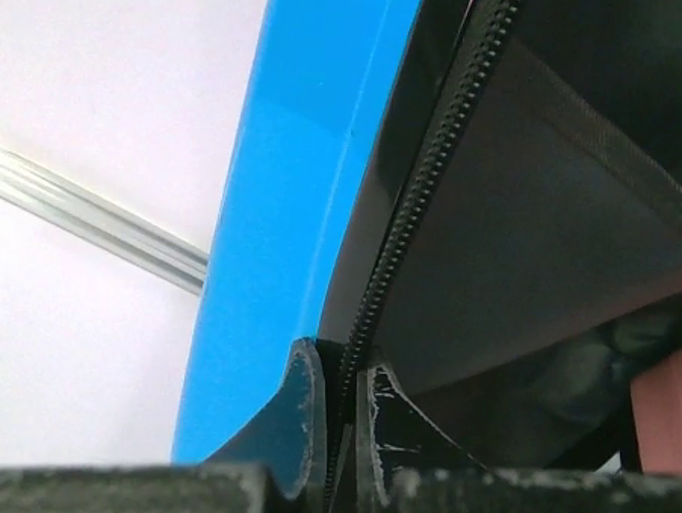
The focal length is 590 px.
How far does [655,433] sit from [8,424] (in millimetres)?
416

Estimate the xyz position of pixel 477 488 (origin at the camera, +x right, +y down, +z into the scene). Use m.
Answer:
(0.008, 0.013, 0.033)

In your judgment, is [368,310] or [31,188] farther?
[31,188]

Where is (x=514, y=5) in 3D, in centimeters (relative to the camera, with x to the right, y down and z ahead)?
(2.6, -3.7, 8.7)

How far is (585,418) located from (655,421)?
71 mm

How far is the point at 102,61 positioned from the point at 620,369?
0.482 metres

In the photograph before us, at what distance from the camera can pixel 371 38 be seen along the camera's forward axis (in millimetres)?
127

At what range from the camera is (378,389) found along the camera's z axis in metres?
0.098

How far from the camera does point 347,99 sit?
0.136m

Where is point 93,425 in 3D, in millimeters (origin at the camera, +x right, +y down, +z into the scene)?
(-175, 119, 416)

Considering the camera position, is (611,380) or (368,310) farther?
(611,380)

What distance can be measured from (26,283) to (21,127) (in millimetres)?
153

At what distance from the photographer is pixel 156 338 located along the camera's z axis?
0.503 metres

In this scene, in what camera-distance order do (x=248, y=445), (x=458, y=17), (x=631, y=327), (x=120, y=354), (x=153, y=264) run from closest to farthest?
(x=248, y=445) < (x=458, y=17) < (x=631, y=327) < (x=120, y=354) < (x=153, y=264)

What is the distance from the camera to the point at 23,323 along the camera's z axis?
0.448 m

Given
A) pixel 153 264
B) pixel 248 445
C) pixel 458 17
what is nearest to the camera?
pixel 248 445

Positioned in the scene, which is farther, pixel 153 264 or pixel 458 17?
pixel 153 264

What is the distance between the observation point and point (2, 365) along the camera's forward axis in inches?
16.28

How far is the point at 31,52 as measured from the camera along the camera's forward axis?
50.4 cm

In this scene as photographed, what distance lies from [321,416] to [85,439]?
0.375m

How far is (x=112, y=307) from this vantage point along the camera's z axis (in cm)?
50.3

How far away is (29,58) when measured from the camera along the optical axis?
19.91 inches

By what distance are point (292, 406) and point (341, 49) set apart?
0.274 ft
